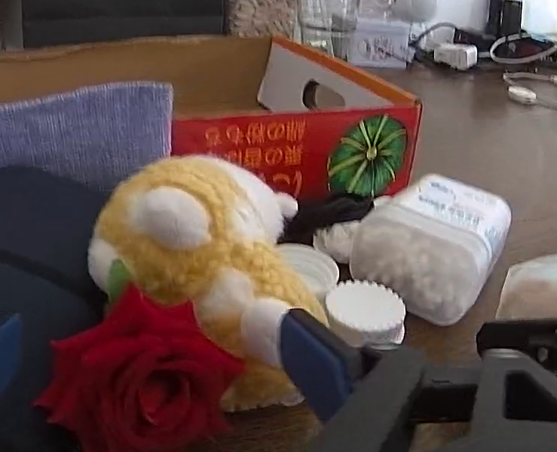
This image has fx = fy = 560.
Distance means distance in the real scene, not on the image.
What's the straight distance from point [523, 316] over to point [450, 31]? about 33in
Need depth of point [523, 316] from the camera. about 8in
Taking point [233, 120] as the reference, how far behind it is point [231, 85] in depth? about 9in
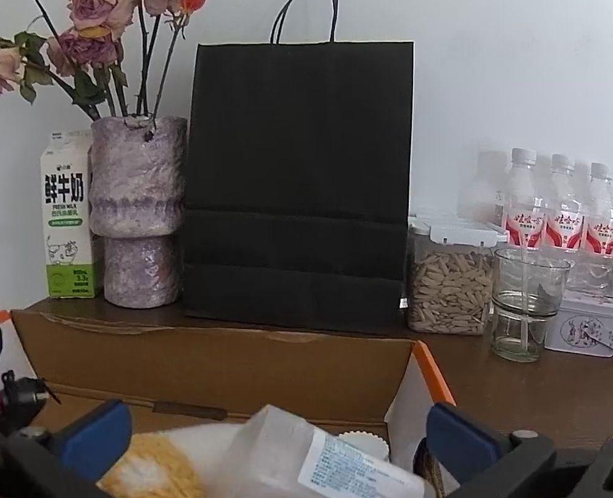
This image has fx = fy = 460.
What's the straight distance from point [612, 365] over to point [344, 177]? about 15in
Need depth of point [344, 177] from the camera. about 19in
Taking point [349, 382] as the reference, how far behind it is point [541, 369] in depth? about 4in
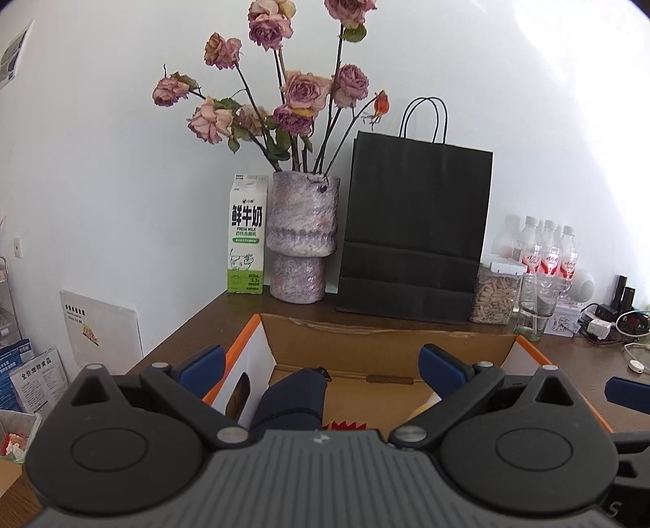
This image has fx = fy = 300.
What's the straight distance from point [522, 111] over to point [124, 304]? about 46in
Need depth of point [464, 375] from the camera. about 4in
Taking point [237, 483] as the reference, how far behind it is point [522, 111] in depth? about 18in
